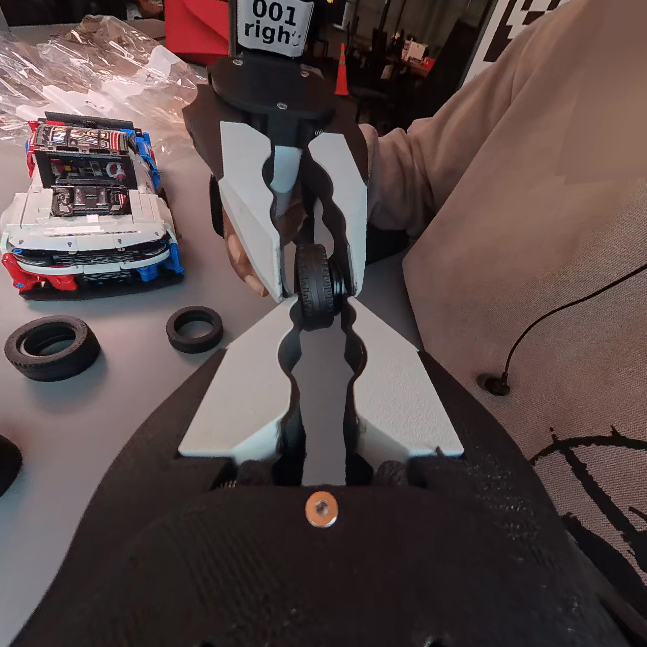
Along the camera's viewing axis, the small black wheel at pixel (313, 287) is 12 cm out.
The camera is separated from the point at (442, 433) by 7 cm.
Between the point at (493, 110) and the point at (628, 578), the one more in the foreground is the point at (628, 578).
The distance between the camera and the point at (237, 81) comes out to 15 cm.
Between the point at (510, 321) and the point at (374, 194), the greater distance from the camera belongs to the point at (374, 194).
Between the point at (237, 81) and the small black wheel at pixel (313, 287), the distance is 13 cm.
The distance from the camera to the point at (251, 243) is 12 cm.
